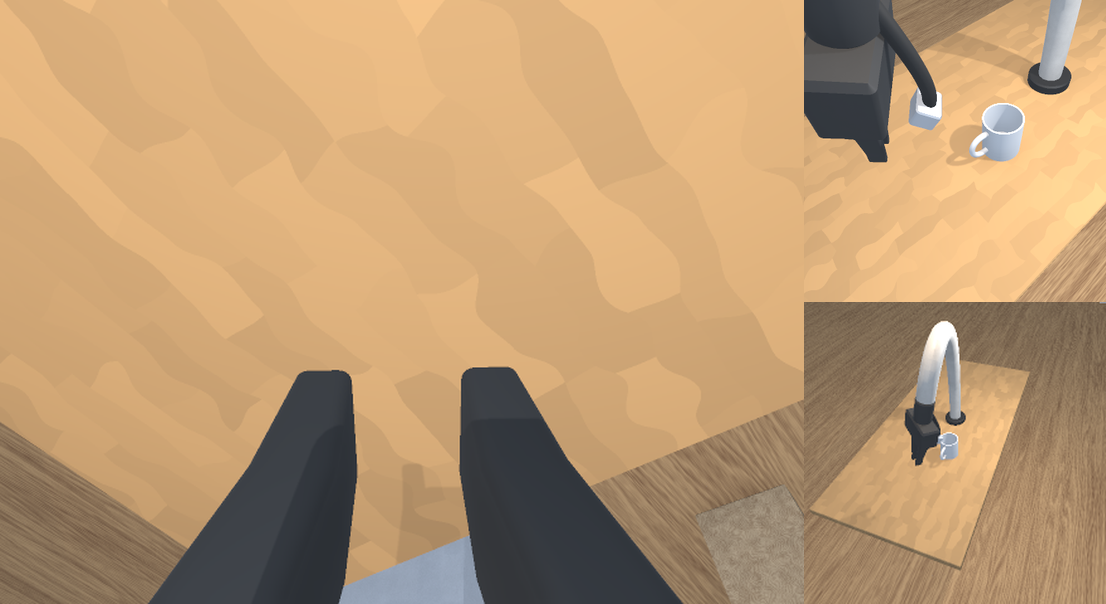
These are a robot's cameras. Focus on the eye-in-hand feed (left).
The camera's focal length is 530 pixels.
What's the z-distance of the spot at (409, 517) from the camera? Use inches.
13.3
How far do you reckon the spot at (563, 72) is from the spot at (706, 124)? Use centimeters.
5.8
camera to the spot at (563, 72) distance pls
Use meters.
0.195
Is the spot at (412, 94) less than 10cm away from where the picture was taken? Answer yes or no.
no
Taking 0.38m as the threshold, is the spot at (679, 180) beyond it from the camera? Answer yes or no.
no
